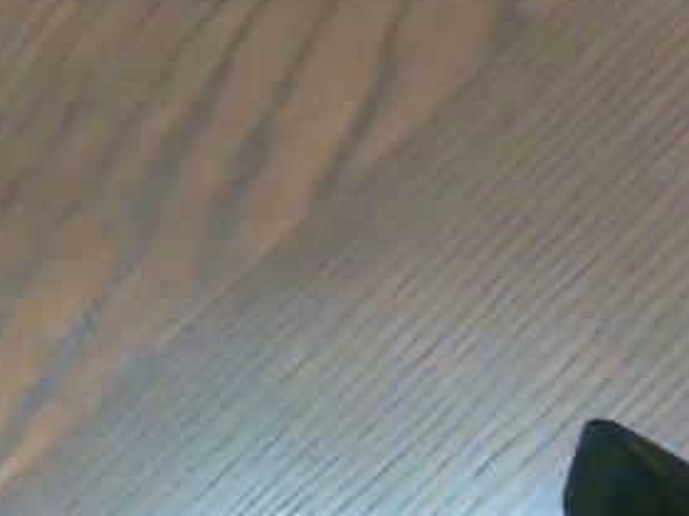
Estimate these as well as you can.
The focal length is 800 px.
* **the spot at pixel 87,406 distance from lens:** 9 inches
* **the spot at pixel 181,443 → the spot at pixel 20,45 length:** 5 inches
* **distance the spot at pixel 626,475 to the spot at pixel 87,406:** 7 inches
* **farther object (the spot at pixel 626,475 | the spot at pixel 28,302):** the spot at pixel 28,302
